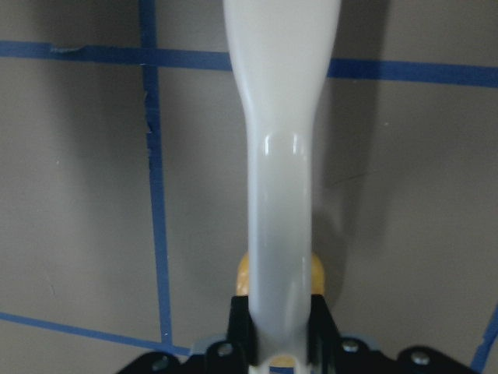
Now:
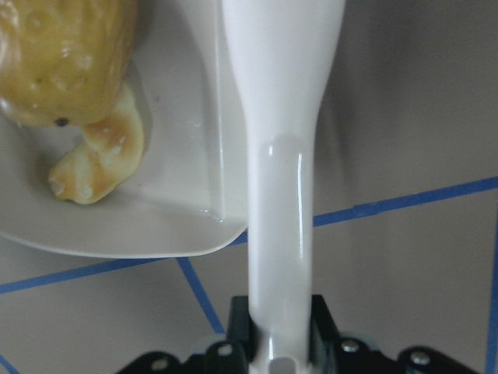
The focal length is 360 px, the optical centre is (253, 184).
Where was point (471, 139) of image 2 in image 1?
hidden
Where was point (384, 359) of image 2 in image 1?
on the gripper
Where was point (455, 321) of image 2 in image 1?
out of view
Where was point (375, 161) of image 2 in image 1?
hidden
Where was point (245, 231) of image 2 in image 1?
hidden
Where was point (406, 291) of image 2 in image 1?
out of view
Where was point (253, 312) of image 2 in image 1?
moved
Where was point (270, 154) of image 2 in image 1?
moved
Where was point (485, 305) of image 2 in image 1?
out of view
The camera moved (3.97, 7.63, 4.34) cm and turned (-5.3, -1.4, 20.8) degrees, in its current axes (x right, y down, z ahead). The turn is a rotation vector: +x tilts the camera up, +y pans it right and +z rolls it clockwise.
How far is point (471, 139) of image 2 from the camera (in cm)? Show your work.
Match in image 1: hidden, so can't triangulate
Depth ≈ 22.5 cm
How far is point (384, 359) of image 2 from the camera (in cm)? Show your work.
Match in image 1: it moves with the camera, so can't triangulate
Depth ≈ 11.2 cm
